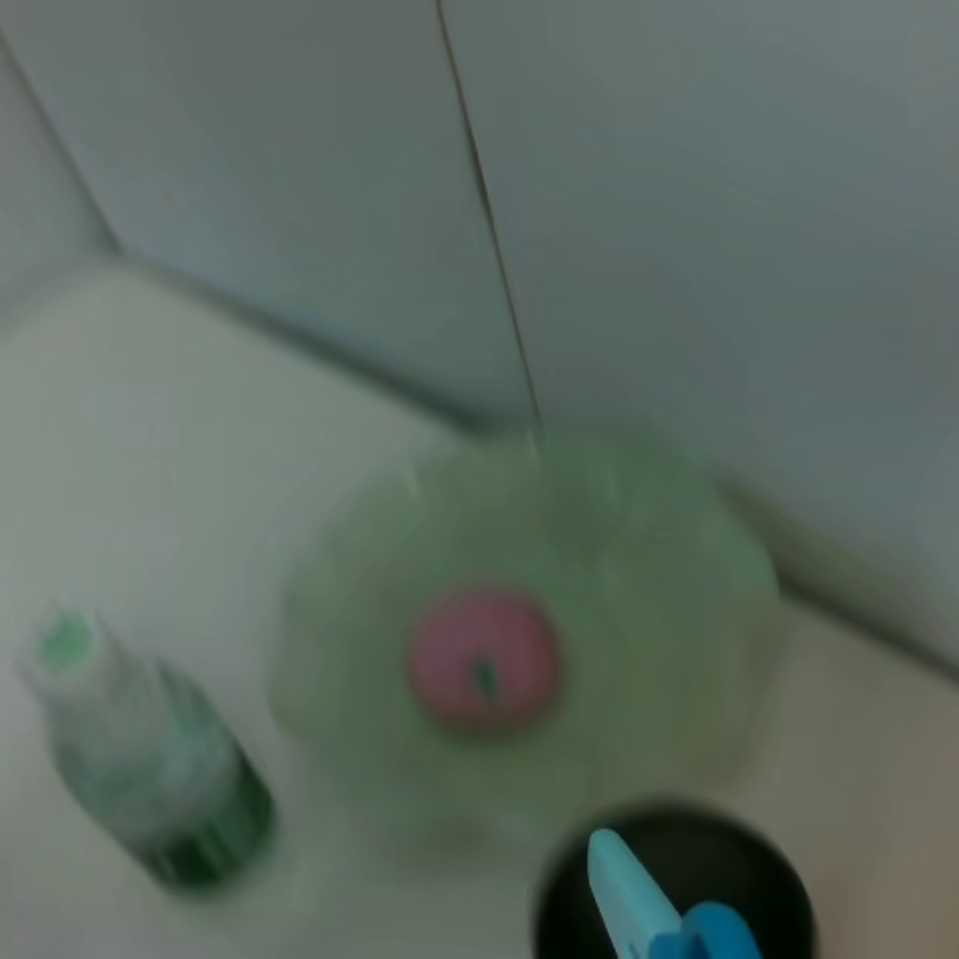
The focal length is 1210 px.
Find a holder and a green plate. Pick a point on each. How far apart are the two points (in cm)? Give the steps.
Holder: at (766, 902), depth: about 36.8 cm
Green plate: at (636, 580), depth: about 56.6 cm
Difference in the image plane: about 8.1 cm
Depth difference = 56.6 - 36.8 = 19.8 cm
Distance = sqrt(difference in the image plane^2 + depth difference^2) = sqrt(8.1^2 + 19.8^2) = 21.4 cm
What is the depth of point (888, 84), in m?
0.354
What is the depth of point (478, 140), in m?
0.508
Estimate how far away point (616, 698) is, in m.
0.534
